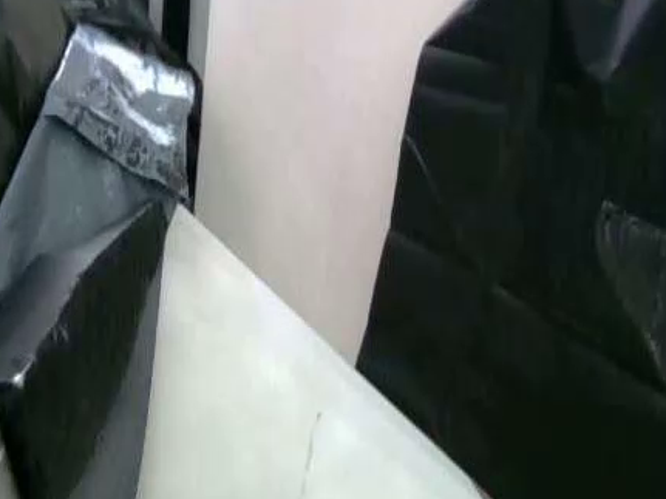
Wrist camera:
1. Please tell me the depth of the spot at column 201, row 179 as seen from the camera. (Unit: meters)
It's 0.772 m away.
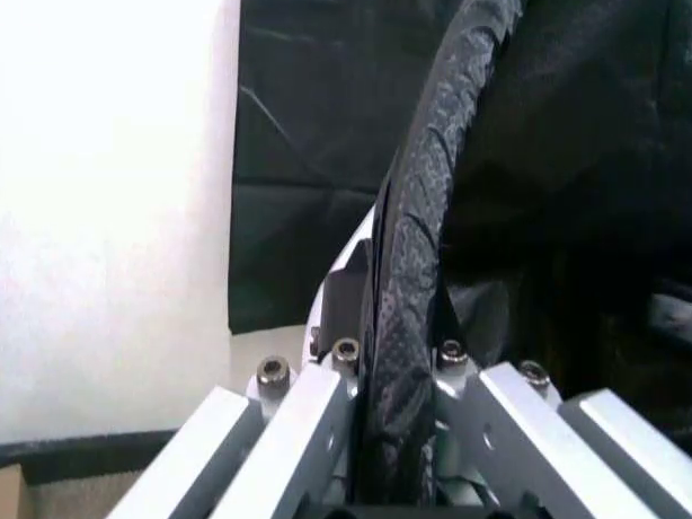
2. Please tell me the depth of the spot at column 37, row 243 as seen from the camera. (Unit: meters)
It's 0.307 m away.
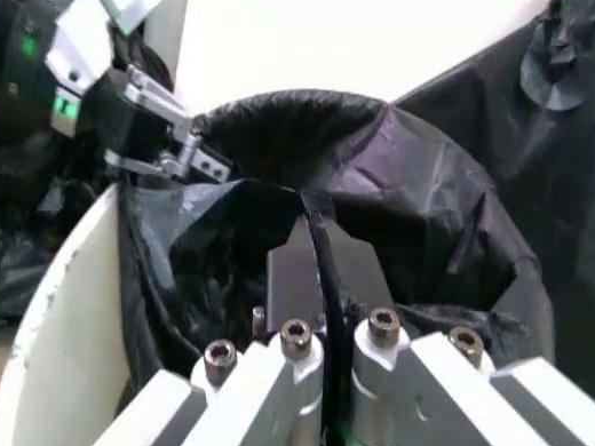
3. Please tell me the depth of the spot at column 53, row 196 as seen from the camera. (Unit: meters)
It's 0.644 m away.
